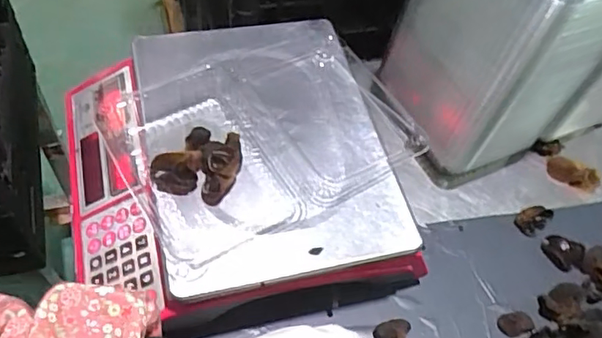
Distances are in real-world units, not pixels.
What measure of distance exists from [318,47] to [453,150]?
18.5cm

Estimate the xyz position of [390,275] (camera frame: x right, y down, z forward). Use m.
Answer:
(0.084, 0.100, 0.498)

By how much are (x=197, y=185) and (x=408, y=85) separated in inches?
12.74

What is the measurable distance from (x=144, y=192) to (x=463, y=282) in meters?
0.34

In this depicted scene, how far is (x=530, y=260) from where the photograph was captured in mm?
579

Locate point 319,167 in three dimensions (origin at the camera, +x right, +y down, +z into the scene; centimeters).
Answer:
(1.7, -0.1, 48.9)

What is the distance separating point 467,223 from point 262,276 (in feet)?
0.92

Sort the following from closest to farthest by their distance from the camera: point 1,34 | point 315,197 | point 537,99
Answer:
1. point 315,197
2. point 537,99
3. point 1,34

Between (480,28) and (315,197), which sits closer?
(315,197)

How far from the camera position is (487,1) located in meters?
0.57

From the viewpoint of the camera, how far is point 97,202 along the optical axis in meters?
0.52

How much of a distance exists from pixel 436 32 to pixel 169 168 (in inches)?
13.64

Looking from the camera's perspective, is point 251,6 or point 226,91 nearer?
point 226,91

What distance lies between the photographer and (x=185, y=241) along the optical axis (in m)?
0.44

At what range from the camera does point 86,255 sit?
495 mm

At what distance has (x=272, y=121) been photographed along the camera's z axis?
0.51m

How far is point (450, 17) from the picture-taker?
1.956ft

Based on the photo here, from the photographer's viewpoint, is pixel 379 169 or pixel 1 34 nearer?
pixel 379 169

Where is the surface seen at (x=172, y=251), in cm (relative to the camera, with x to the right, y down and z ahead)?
(-10.6, 6.8, 43.3)

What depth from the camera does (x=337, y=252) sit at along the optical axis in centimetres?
44.8

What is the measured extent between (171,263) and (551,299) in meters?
0.38

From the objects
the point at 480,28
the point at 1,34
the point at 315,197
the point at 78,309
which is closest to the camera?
the point at 78,309

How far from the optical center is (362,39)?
73.0cm
